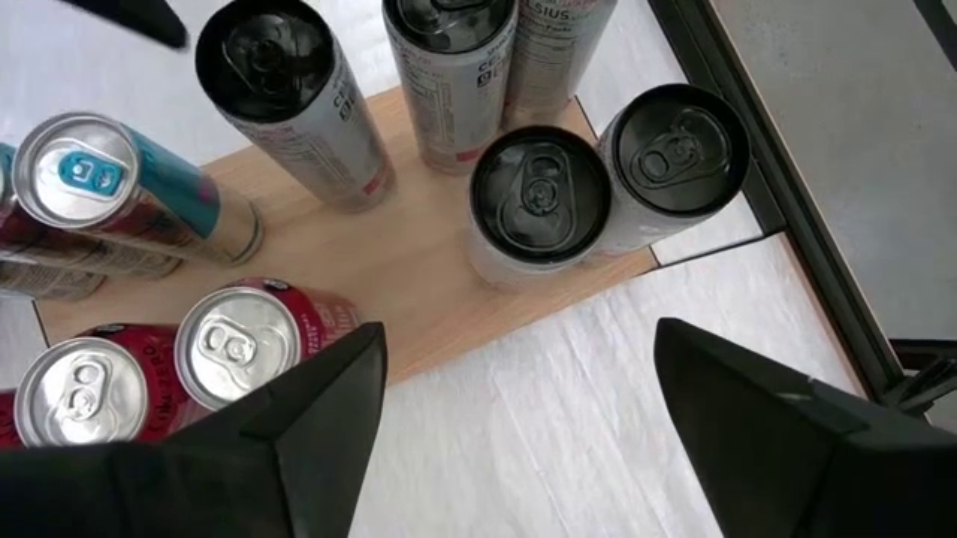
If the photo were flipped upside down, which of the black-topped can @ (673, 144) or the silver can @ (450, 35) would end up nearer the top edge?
the black-topped can
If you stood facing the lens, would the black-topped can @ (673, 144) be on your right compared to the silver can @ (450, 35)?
no
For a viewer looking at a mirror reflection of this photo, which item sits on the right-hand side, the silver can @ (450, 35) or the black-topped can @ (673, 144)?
the silver can
